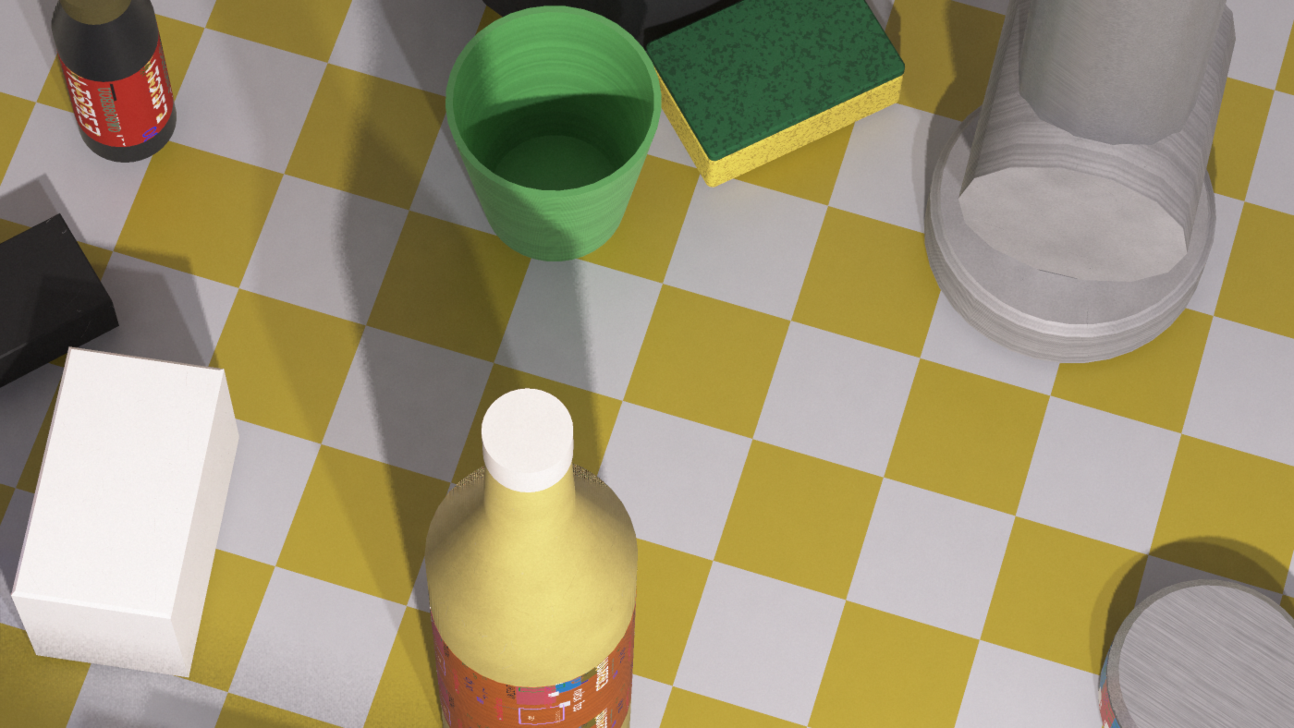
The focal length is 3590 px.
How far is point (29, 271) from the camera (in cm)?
149.4
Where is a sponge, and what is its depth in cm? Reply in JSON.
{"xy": [772, 78], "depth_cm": 153.2}
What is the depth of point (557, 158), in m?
1.546
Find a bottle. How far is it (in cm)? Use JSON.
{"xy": [532, 581], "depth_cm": 123.8}
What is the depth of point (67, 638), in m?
1.429
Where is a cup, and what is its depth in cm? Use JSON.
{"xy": [554, 127], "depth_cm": 154.5}
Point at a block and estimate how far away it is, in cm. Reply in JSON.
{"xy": [127, 512], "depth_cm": 140.2}
